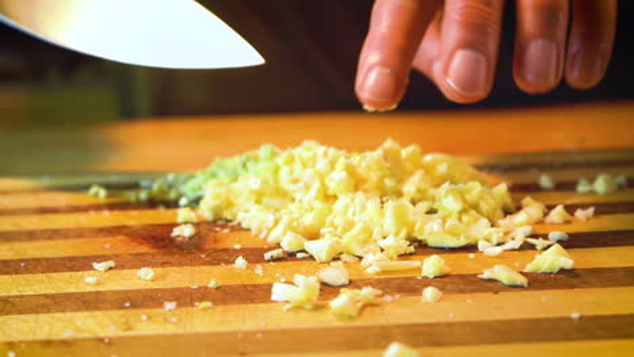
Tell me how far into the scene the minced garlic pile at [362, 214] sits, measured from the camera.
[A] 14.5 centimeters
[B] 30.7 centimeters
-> B
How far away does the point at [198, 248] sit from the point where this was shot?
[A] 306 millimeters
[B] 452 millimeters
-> A
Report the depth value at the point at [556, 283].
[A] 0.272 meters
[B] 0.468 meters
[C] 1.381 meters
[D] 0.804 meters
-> A
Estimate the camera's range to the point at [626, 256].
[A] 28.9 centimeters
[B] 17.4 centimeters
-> A
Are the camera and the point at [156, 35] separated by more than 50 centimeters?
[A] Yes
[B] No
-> B
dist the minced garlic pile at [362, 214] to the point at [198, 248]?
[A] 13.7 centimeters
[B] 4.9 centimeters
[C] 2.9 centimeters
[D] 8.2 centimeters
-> B
